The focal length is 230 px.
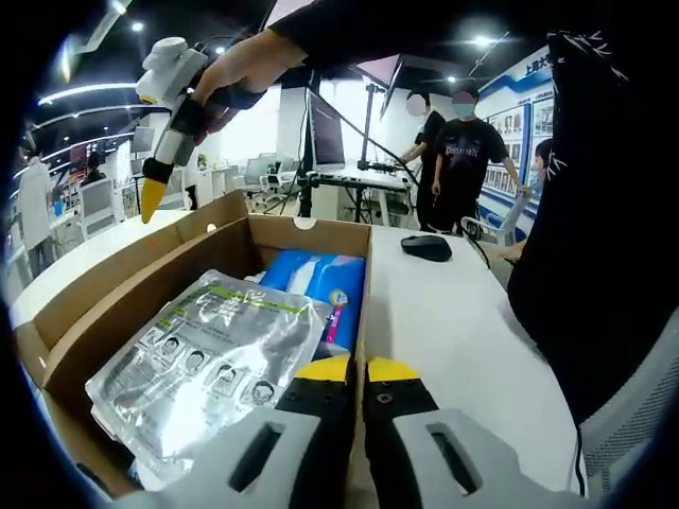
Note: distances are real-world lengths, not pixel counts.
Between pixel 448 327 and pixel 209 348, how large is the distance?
228mm

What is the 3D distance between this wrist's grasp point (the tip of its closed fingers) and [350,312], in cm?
4.0

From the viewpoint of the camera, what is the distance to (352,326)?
0.15 meters

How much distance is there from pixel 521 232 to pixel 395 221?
1.29 metres

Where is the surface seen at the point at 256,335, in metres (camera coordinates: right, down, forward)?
(-0.056, 0.045, 0.117)

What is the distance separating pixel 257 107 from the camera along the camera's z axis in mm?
3553

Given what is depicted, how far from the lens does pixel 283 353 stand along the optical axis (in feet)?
0.36

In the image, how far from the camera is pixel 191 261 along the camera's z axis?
16.0 cm

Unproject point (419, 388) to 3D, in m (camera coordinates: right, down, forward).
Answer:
(0.027, 0.052, 0.076)

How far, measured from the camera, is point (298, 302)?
6.07 inches

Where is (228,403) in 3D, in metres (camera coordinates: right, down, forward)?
(-0.057, 0.067, 0.075)

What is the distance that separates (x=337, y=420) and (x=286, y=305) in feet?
0.33

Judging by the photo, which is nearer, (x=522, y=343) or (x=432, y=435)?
(x=432, y=435)

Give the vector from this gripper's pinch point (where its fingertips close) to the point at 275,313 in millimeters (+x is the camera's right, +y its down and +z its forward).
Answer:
(-48, -14, 15)

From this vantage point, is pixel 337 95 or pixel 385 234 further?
pixel 337 95

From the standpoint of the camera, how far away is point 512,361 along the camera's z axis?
17.3 centimetres

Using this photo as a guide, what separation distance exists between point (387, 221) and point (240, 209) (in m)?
1.69

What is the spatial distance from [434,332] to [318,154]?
0.55 m

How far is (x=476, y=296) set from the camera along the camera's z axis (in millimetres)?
286

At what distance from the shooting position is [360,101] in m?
3.07

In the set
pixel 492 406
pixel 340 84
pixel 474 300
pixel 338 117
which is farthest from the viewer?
pixel 340 84

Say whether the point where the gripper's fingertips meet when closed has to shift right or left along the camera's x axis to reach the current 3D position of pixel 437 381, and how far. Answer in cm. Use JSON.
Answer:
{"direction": "right", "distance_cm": 7.6}

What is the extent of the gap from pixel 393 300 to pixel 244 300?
17.9cm

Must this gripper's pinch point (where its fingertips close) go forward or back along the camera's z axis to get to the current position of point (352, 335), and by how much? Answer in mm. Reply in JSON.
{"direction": "forward", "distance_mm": 22}

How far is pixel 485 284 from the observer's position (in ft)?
1.05

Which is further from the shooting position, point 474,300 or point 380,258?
point 380,258

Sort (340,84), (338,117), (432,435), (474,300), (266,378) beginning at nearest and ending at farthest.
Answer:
(432,435) < (266,378) < (474,300) < (338,117) < (340,84)
